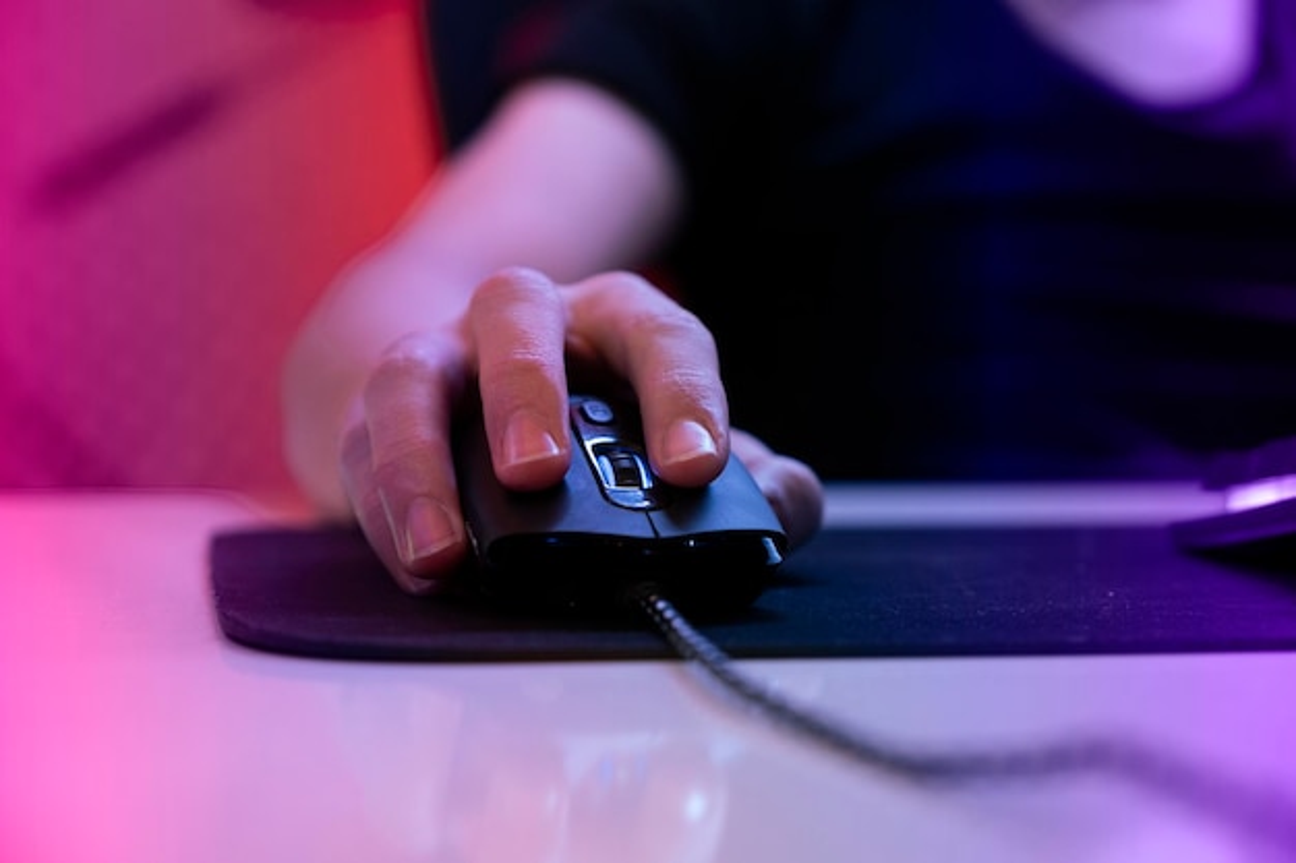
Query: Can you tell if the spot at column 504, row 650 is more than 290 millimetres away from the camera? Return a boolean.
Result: true
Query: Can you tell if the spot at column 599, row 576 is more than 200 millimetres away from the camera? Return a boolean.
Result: true
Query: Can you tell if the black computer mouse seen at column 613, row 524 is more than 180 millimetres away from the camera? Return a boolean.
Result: true
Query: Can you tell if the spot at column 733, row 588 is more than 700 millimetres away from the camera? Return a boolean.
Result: false
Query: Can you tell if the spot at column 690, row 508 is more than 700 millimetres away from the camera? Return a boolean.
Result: false
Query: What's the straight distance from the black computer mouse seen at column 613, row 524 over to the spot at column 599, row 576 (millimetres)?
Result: around 12 millimetres
